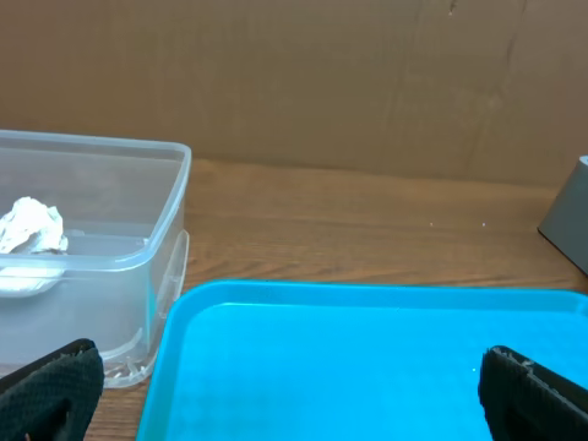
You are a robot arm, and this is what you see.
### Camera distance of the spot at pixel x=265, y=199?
About 516 millimetres.

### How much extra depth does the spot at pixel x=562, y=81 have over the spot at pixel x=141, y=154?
Roughly 219 millimetres farther from the camera.

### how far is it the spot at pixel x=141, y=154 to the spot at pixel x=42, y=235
Estimated: 106 millimetres.

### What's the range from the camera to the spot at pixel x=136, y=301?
I'd estimate 235 millimetres.

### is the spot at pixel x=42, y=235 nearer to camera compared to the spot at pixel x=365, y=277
Yes

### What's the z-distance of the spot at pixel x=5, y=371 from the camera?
It's roughly 252 millimetres from the lens.

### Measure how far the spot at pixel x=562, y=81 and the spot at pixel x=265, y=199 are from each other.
They're about 470 millimetres apart.

